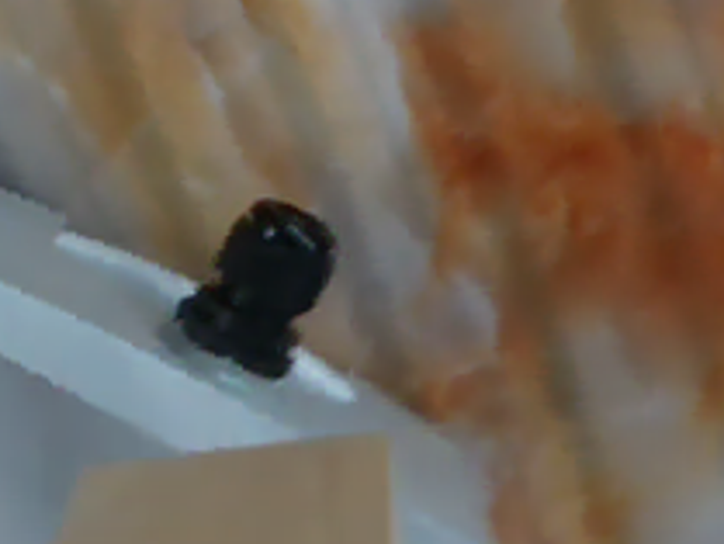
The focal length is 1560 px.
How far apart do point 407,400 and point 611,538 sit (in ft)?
0.23

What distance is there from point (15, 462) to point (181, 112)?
0.11 m

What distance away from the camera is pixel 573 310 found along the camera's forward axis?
429mm

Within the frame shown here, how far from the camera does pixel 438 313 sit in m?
0.43

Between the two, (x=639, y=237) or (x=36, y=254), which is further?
(x=639, y=237)

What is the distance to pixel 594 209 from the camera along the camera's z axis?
0.42 m

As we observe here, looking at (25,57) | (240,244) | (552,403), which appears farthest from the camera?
(552,403)

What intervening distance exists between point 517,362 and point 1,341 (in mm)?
159

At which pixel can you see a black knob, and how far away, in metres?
(258, 278), 0.339 metres

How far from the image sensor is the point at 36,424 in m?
0.42

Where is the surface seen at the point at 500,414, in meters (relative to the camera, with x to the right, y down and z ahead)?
(0.038, 0.039, 0.435)

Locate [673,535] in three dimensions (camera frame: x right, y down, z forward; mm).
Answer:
(87, 74, 445)

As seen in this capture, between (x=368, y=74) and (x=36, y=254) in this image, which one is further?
(x=368, y=74)

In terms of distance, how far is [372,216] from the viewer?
420 millimetres

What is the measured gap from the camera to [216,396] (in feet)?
1.09

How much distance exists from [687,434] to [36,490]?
0.593 feet

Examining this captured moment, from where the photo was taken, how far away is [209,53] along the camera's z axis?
0.41 metres

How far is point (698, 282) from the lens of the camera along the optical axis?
428 millimetres
